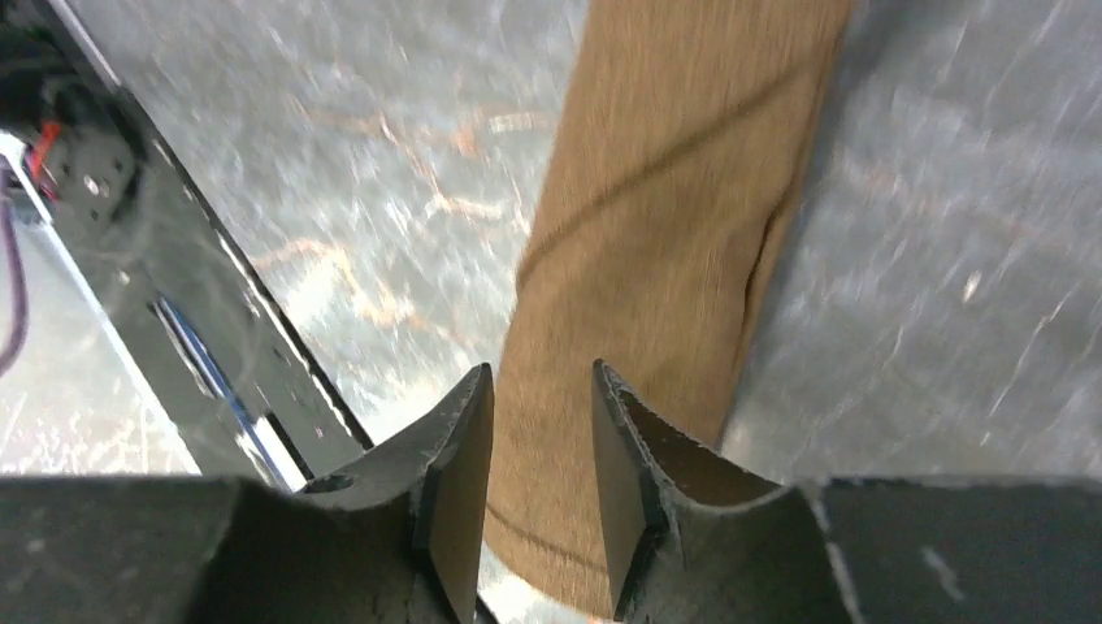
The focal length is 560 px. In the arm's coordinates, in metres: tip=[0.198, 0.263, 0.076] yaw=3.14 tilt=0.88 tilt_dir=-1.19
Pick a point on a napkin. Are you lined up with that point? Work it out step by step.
Napkin: at (677, 195)
Where the gripper would land if lowered vertically: (589, 356)
Error right in the picture ~ 0.028 m
Error up in the picture ~ 0.049 m
Picture right, in the arm's axes = (cos(yaw), sin(yaw)) = (cos(3.14), sin(3.14)) = (-1.000, 0.002)
Picture up, in the arm's axes = (-sin(yaw), cos(yaw)) = (-0.002, -1.000)
Move = error right * picture right + error up * picture up = 0.028 * (-1.000, 0.002) + 0.049 * (-0.002, -1.000) = (-0.028, -0.049) m
Target = tip + move = (0.198, 0.263) + (-0.028, -0.049) = (0.170, 0.214) m
Distance to move = sqrt((-0.028)**2 + (-0.049)**2) = 0.056 m
Lined up (within 0.02 m)? 0.056 >= 0.02, so no
